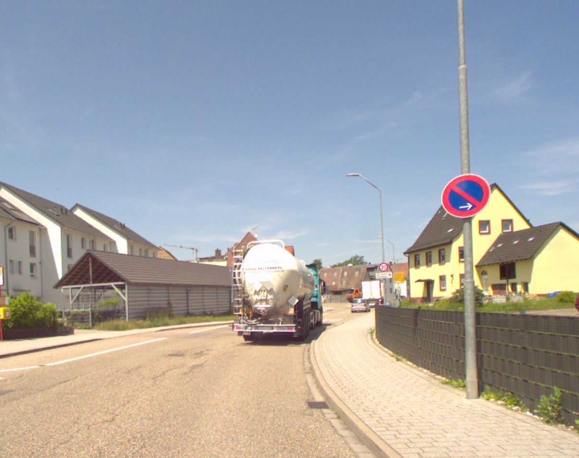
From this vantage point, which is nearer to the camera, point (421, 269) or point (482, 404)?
point (482, 404)

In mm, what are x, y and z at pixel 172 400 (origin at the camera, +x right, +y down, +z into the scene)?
(-1829, 2647, 6945)

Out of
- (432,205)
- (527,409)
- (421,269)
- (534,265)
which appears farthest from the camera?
(421,269)

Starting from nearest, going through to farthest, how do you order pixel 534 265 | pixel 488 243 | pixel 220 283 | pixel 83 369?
pixel 83 369, pixel 220 283, pixel 534 265, pixel 488 243

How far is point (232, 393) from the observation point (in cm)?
770

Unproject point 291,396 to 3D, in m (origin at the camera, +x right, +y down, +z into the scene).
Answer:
(0.02, 2.70, 7.61)

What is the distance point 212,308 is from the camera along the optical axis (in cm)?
3793

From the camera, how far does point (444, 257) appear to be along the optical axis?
56717 mm

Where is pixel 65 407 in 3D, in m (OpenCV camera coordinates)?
(-3.28, 2.55, 6.10)

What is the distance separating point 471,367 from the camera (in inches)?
365

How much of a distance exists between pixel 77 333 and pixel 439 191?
19.2 m

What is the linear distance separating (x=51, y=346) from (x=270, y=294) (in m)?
8.06

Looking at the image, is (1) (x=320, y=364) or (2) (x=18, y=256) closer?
(1) (x=320, y=364)

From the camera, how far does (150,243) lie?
192 feet

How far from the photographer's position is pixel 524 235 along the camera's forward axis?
50892 millimetres

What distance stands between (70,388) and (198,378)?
2.65 meters

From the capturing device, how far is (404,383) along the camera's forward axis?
27.3ft

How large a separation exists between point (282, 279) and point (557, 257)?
37.5m

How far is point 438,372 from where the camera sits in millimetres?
9260

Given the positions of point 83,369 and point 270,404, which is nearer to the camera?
point 270,404

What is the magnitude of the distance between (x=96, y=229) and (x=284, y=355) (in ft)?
132

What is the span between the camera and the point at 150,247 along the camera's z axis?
55.5 metres

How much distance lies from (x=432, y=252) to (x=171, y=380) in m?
53.1
